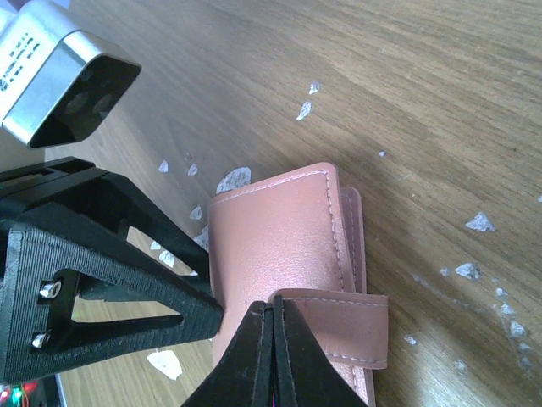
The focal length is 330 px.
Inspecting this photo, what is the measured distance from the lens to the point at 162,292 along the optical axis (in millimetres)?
127

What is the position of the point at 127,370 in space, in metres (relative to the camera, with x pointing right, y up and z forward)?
(-0.100, -0.115, 0.228)

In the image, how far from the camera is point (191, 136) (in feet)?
0.677

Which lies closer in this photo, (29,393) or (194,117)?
(194,117)

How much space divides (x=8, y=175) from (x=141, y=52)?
17.6cm

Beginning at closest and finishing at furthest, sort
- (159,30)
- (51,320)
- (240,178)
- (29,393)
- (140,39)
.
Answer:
(51,320) < (240,178) < (159,30) < (140,39) < (29,393)

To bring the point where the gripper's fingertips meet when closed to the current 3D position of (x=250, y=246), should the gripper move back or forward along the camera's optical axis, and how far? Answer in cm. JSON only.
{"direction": "forward", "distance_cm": 3.8}

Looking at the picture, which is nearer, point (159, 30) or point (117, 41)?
point (159, 30)

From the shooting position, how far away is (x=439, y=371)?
0.340ft

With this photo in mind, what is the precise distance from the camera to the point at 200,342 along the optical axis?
0.591ft

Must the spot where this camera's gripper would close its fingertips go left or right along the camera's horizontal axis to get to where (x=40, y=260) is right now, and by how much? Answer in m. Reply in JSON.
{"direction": "left", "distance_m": 0.077}

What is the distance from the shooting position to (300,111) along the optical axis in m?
0.151

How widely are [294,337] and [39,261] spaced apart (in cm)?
9.0

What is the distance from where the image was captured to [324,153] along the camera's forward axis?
0.460ft

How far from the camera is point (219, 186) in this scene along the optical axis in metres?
0.183

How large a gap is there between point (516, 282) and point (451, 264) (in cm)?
1.7

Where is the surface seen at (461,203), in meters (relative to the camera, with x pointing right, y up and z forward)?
(0.060, 0.001, 0.104)

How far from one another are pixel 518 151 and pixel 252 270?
0.097 metres

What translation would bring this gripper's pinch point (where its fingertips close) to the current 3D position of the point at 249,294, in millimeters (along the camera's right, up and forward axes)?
(-10, -3, 36)

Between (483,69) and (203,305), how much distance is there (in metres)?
0.130

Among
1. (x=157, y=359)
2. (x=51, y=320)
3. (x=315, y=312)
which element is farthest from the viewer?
(x=157, y=359)

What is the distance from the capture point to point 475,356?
0.321 feet

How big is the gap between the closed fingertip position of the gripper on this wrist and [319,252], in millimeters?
29

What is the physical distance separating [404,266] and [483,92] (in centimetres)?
6.1

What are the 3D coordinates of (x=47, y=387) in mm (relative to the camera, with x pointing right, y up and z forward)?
(-211, -171, 307)

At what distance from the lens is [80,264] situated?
0.112 m

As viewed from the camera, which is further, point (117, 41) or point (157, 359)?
point (117, 41)
